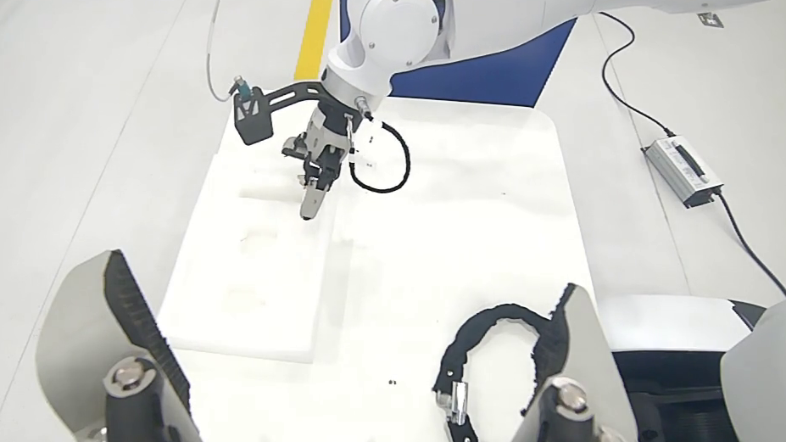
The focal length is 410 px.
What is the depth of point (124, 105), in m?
1.590
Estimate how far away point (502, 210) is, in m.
0.648
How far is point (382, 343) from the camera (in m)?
0.538
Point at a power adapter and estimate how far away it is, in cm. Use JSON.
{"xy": [672, 157], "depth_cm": 146.1}
